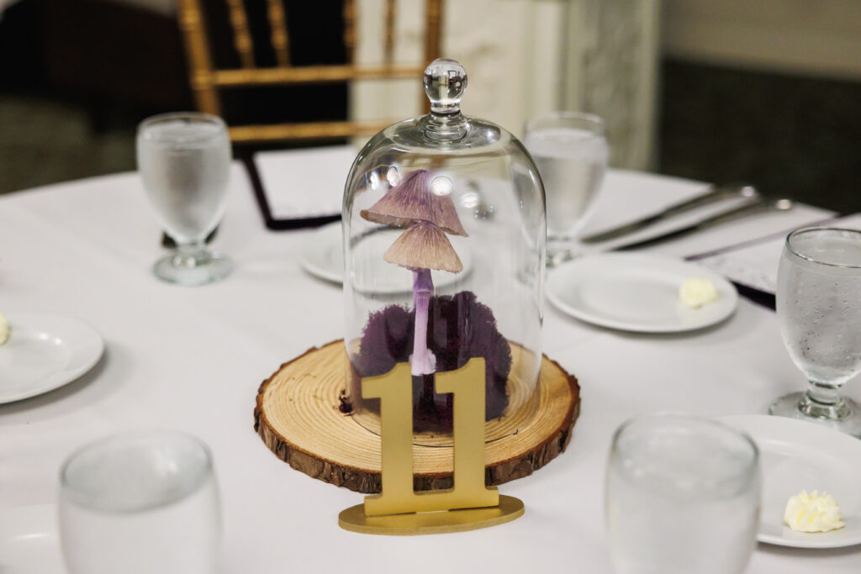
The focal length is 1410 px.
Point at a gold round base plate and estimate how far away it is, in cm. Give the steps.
Location: (430, 518)
Edges: (339, 524), (522, 513)
Size in pixels = √((522 − 339)² + (524 − 513)²) = 183 px
Physical size ≈ 12.4 cm
Depth = focal length × physical size / size in pixels = 1410 × 12.4 / 183 = 95.5 cm
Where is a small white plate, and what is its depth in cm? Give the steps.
Location: (636, 292)
Edges: (546, 284), (736, 302)
Size in pixels = √((736 − 546)² + (302 − 284)²) = 191 px
Physical size ≈ 17.7 cm
Depth = focal length × physical size / size in pixels = 1410 × 17.7 / 191 = 130.7 cm
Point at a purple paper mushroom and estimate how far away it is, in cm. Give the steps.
Location: (420, 247)
Edges: (415, 171), (429, 372)
Size in pixels = √((429 − 415)² + (372 − 171)²) = 201 px
Physical size ≈ 14.5 cm
Depth = focal length × physical size / size in pixels = 1410 × 14.5 / 201 = 101.7 cm
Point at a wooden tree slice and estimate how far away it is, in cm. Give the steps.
Location: (357, 444)
Edges: (254, 418), (569, 439)
Size in pixels = √((569 − 254)² + (439 − 418)²) = 316 px
Physical size ≈ 23.2 cm
Depth = focal length × physical size / size in pixels = 1410 × 23.2 / 316 = 103.5 cm
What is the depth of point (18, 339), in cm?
117.1
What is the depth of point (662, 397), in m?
1.122
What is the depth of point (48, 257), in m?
1.372
